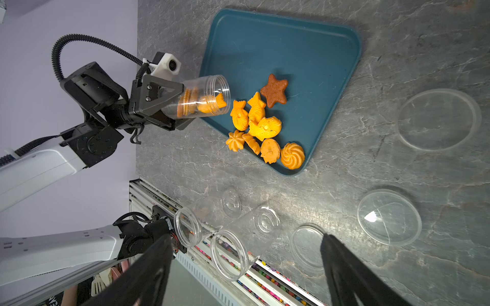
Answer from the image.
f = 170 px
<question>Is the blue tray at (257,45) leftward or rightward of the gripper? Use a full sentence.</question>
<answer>To bring the tool in line with the blue tray at (257,45), nudge it right.</answer>
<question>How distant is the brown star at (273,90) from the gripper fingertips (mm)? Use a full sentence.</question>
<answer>The straight-line distance between the gripper tips and the brown star at (273,90) is 246mm.</answer>
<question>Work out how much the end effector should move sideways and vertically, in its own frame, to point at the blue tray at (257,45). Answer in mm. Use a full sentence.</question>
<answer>To line the gripper up with the blue tray at (257,45) in its own frame, it should move 18mm right and 106mm up.</answer>
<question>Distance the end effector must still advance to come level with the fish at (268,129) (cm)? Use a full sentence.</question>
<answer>The fish at (268,129) lies ahead of the gripper tips, along the gripper axis, by 21.6cm.</answer>
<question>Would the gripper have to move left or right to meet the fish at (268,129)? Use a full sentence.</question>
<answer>Relative to my fingers, the fish at (268,129) is on my right.</answer>
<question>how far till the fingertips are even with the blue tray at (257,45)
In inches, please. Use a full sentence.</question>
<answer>The approach-axis offset between the TCP and the blue tray at (257,45) is 12.1in.</answer>
